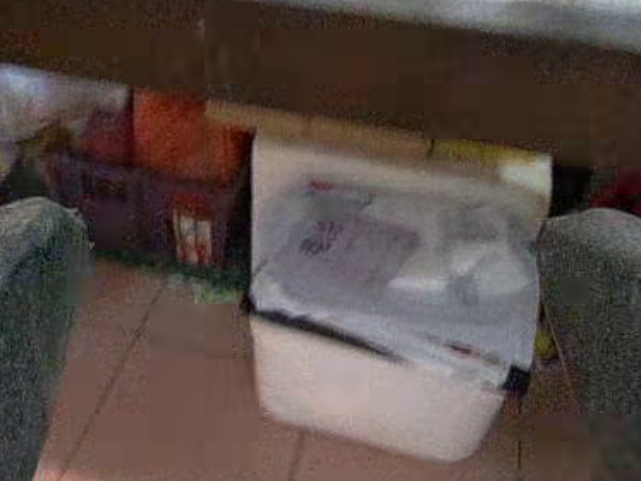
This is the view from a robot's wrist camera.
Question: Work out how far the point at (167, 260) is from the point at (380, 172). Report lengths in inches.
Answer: ~15.8 inches

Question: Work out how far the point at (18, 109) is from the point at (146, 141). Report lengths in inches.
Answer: ~8.0 inches

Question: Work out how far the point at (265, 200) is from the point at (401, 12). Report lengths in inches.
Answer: ~25.9 inches

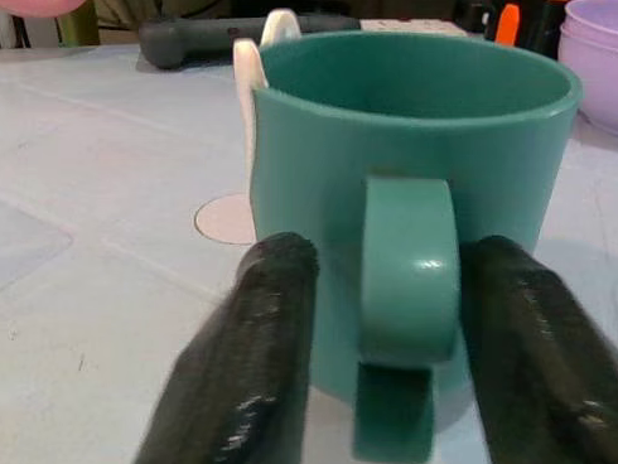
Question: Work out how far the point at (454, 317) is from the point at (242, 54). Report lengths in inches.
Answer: ~3.2 inches

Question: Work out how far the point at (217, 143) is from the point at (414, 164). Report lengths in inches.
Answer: ~9.6 inches

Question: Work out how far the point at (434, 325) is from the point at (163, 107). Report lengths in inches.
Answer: ~13.5 inches

